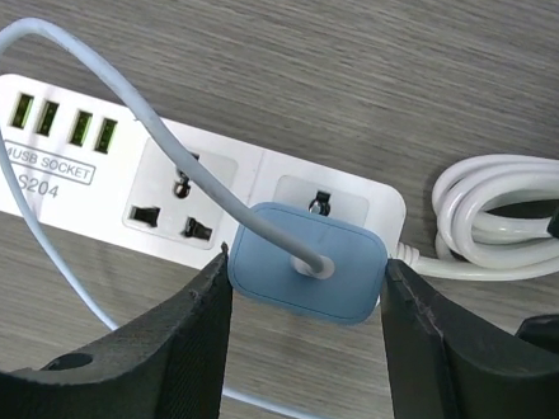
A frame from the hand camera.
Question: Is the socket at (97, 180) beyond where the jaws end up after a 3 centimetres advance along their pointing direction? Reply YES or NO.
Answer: YES

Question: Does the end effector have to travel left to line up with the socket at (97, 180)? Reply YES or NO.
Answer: YES

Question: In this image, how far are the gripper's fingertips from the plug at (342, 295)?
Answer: About 1.8 centimetres

